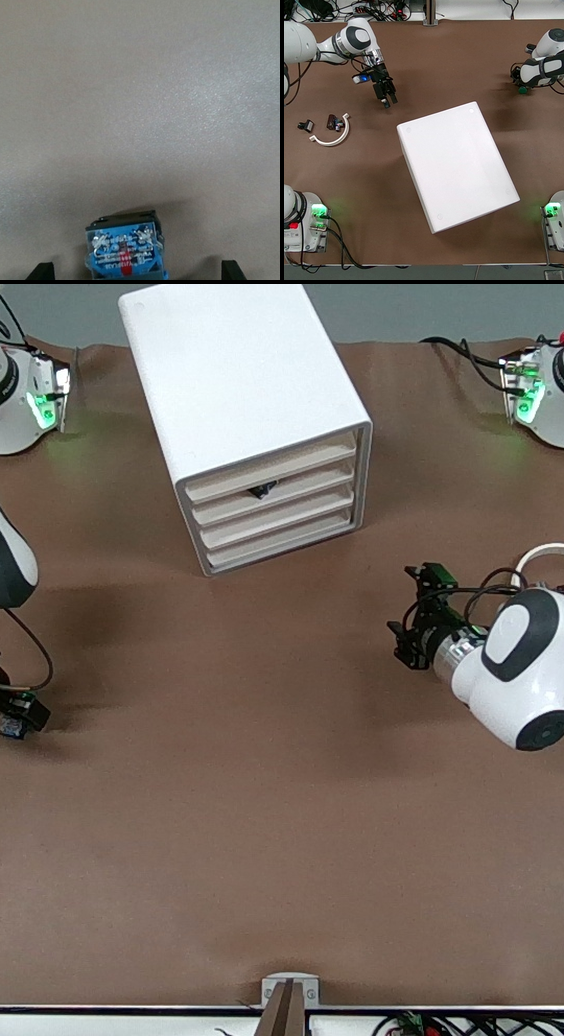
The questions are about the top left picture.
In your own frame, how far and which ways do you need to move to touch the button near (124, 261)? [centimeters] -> The button near (124, 261) is 0.4 cm to the left, 2.1 cm up and 3.8 cm back.
